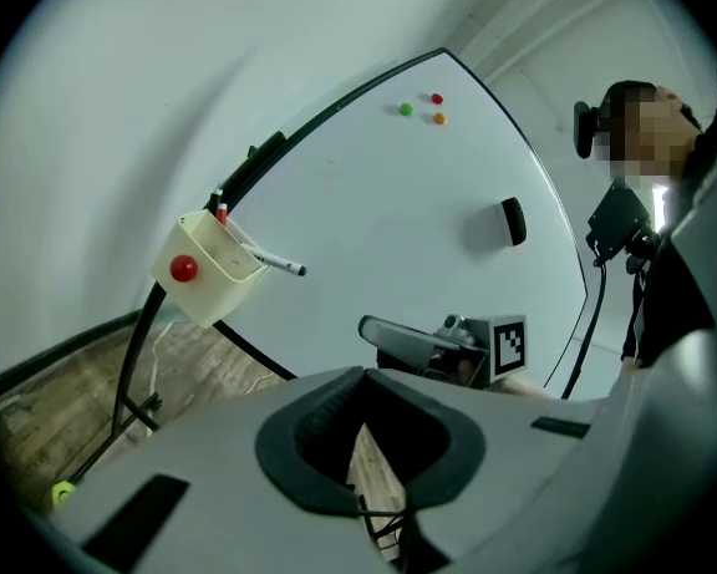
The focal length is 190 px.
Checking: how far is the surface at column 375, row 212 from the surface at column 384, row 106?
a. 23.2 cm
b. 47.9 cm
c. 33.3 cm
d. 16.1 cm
a
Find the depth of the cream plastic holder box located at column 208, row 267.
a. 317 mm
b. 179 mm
b
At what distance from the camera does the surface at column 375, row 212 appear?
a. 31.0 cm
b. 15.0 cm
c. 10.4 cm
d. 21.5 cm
a
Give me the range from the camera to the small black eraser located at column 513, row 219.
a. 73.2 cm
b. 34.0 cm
b
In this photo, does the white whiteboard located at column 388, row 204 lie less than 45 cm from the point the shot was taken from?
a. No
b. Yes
b
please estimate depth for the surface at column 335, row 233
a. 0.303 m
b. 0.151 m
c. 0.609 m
a
